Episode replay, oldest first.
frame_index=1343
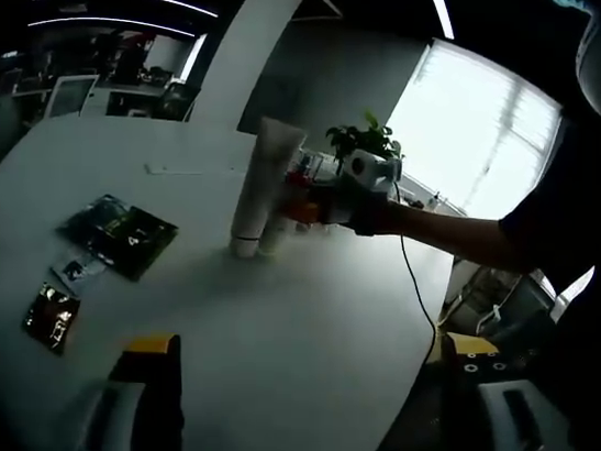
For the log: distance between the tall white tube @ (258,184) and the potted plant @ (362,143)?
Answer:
Close to 872 mm.
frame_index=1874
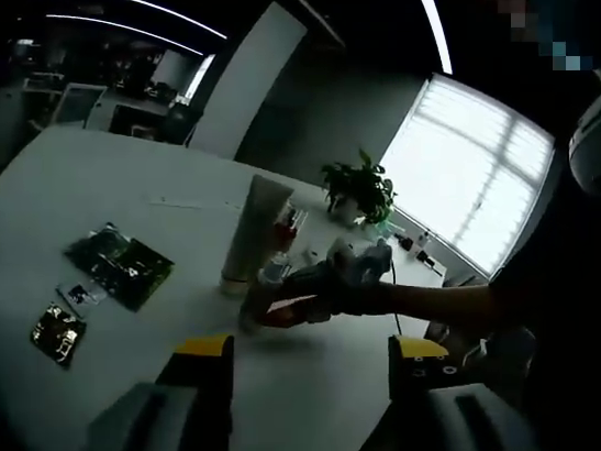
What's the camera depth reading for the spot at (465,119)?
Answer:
Close to 1930 mm.
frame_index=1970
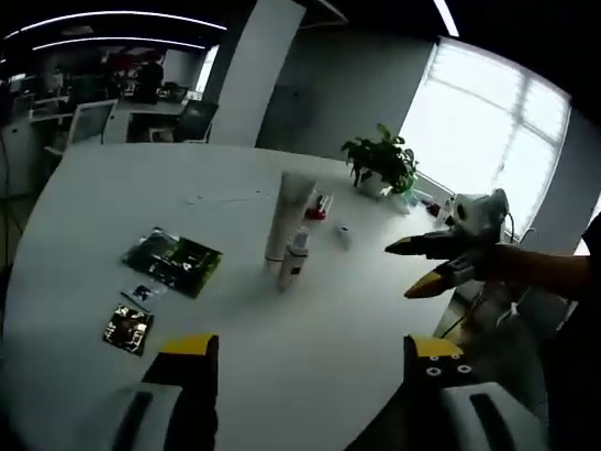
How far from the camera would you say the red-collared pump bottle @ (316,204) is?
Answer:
Its depth is about 381 mm.
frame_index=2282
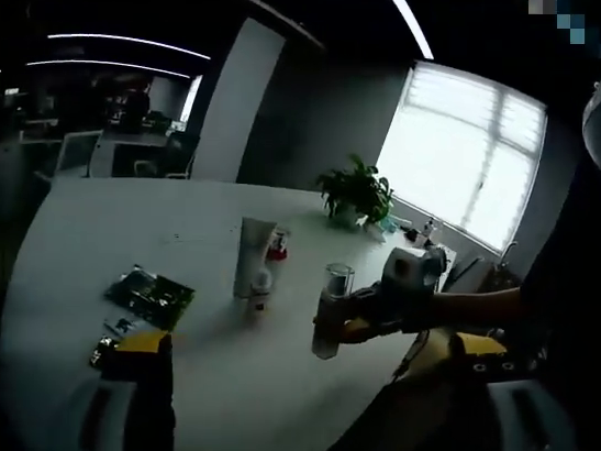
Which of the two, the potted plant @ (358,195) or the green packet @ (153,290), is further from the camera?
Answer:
The potted plant, by depth.
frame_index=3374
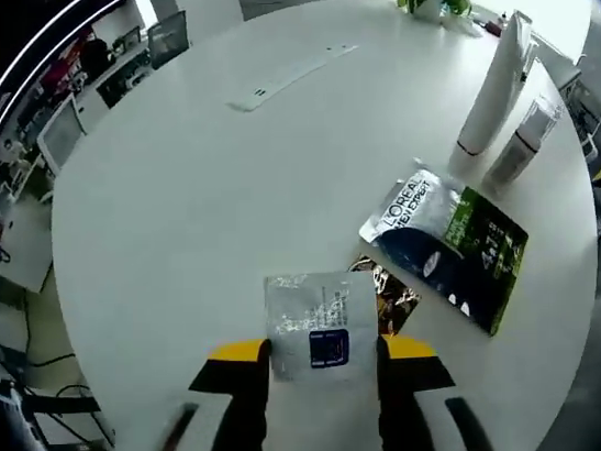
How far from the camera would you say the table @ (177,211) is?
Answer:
I'd estimate 232 mm.
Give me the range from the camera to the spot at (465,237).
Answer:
Depth: 169 mm.
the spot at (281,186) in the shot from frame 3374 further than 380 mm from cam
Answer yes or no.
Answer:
no
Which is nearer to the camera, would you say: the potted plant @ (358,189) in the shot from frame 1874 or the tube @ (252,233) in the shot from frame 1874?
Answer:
The tube is in front.
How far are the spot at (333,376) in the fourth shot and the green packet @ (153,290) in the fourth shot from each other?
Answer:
My estimate is 361 mm.
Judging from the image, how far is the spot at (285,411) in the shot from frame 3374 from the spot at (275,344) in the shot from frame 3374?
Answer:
Roughly 80 mm in a straight line.
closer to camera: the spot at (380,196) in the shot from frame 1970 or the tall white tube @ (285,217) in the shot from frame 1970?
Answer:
The tall white tube @ (285,217) in the shot from frame 1970.
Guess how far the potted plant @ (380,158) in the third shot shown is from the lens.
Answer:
Roughly 1050 mm from the viewpoint.
